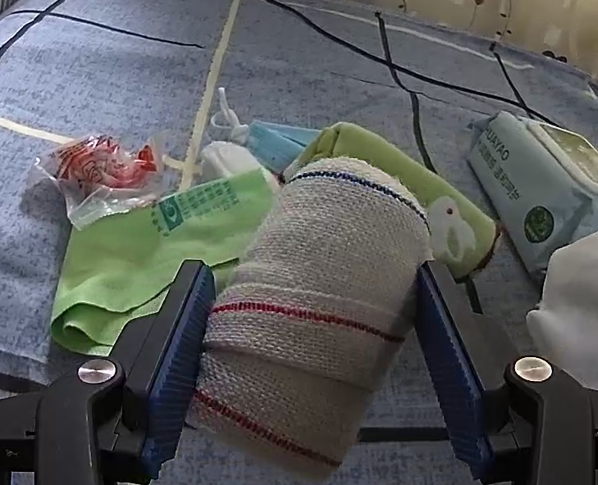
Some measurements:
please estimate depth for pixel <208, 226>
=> 232 millimetres
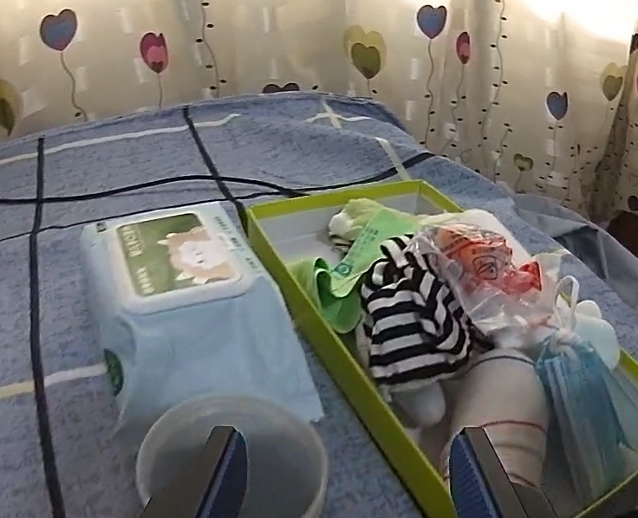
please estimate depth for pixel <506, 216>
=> 444 millimetres
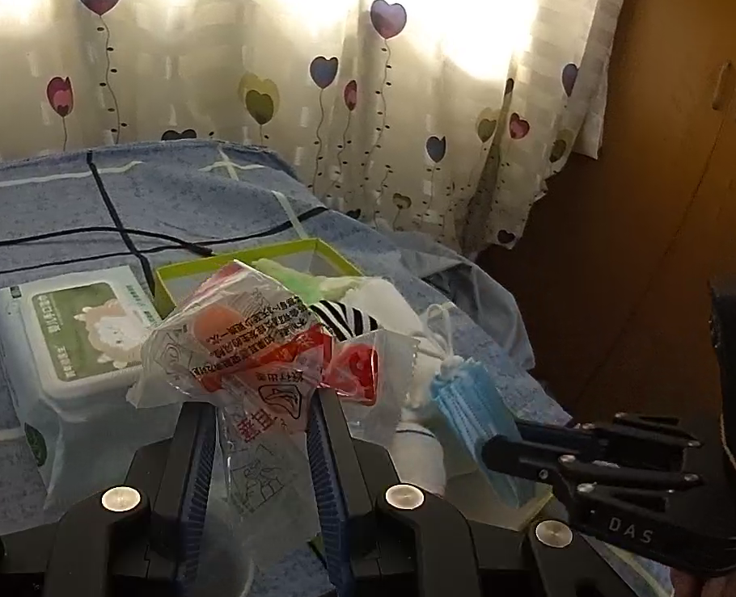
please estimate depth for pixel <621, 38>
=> 807 millimetres
